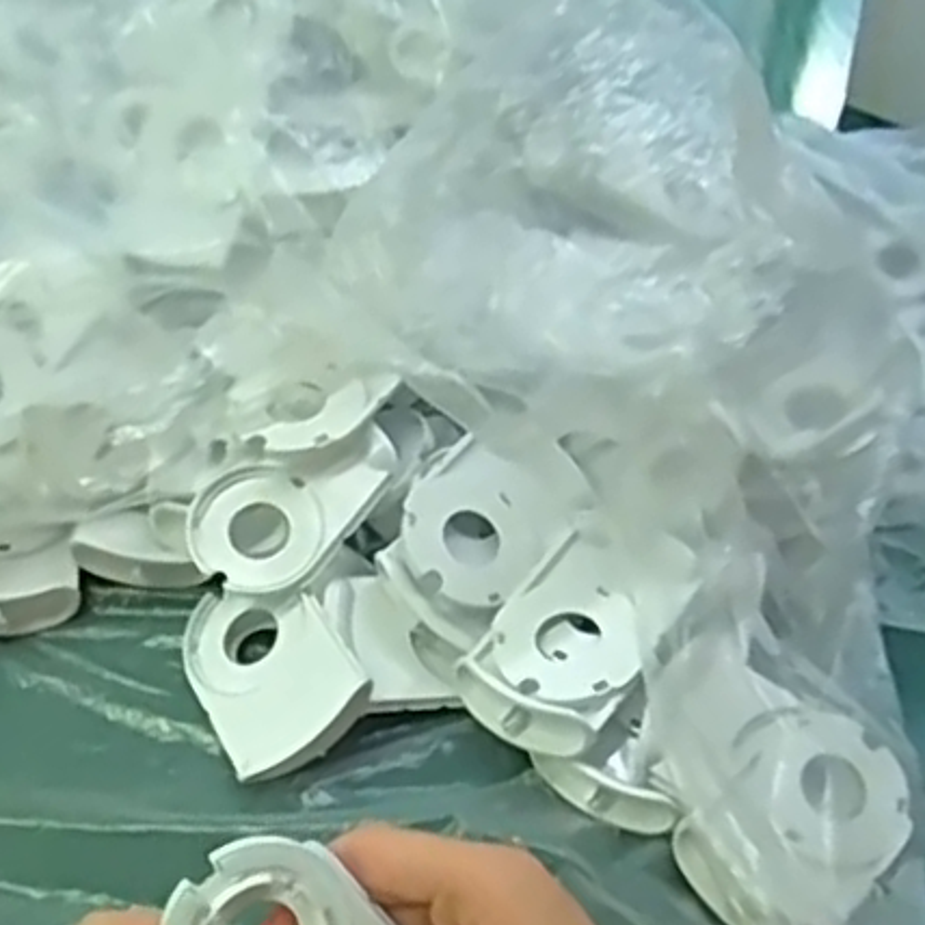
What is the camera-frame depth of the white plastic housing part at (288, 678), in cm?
45.8
